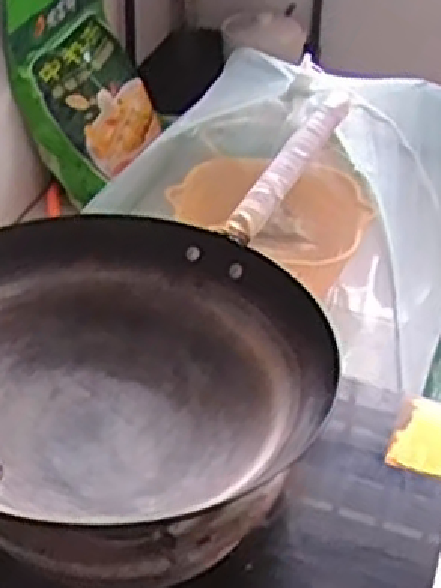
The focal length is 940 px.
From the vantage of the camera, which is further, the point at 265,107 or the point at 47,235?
the point at 265,107

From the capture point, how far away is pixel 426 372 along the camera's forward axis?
0.95 metres

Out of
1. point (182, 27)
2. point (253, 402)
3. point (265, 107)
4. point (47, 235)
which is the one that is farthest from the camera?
point (182, 27)

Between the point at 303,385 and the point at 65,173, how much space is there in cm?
58.0

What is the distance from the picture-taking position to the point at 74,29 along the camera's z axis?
1151 mm

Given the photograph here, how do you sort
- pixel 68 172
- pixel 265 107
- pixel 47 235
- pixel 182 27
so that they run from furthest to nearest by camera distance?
1. pixel 182 27
2. pixel 68 172
3. pixel 265 107
4. pixel 47 235

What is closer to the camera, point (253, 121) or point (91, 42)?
point (253, 121)

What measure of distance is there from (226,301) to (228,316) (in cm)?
1.2

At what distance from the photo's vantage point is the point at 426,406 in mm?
778

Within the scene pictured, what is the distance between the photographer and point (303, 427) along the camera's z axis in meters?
0.61

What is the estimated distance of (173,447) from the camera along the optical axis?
666 mm

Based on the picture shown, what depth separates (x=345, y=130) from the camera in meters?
0.94

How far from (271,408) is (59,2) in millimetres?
694

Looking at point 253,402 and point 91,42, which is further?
point 91,42

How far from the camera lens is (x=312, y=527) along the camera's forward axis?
0.69 metres

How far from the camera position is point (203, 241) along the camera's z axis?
758mm

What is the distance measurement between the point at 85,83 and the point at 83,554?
66.8 centimetres

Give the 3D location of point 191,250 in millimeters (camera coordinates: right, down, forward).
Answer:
(-23, -35, 761)

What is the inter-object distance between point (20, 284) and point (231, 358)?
17.7cm

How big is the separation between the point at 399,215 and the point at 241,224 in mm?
273

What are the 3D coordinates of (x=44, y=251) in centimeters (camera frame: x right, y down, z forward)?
(-14.4, -3.4, 76.3)

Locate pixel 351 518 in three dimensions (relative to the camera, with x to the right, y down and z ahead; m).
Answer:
(0.091, 0.157, 0.691)

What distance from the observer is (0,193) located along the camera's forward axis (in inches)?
42.23
